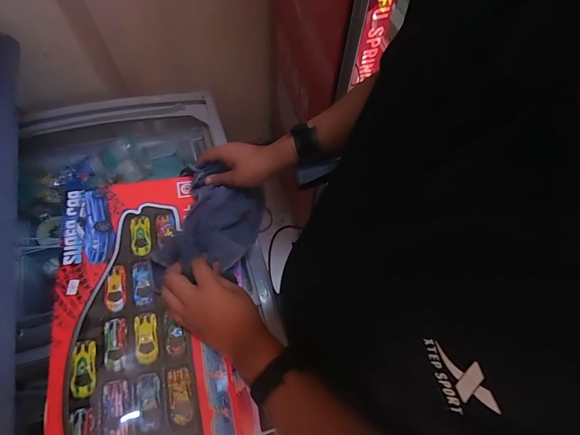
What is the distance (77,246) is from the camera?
490 mm

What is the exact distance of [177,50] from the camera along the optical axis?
1.436m

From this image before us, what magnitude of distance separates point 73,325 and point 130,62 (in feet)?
3.995

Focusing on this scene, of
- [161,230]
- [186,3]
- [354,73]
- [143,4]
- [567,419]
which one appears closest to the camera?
[567,419]

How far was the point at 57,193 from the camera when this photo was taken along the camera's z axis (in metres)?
0.843

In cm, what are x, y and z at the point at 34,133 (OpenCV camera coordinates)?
(-63.3, -20.9, 77.1)

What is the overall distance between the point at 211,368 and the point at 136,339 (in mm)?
116

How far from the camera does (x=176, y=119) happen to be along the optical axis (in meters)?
0.884

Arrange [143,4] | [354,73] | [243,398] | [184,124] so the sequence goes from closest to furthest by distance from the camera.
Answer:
1. [243,398]
2. [354,73]
3. [184,124]
4. [143,4]

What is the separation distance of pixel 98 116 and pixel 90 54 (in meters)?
0.534

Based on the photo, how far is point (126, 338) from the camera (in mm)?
451

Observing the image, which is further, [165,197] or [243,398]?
[165,197]

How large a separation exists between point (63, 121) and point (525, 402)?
1.013m

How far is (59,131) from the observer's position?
0.793m

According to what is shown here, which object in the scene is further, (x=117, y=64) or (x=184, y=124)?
(x=117, y=64)

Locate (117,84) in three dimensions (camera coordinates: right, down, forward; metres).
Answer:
(-0.709, -0.542, 1.309)

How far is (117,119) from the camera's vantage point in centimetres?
82.2

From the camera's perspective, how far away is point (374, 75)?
496 mm

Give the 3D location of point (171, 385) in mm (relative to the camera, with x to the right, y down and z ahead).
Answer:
(-159, 224, 434)

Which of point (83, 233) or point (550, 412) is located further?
point (83, 233)

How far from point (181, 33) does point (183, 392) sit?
1.443 m

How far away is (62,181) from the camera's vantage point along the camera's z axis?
84.5 centimetres

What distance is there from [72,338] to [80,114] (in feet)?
2.059
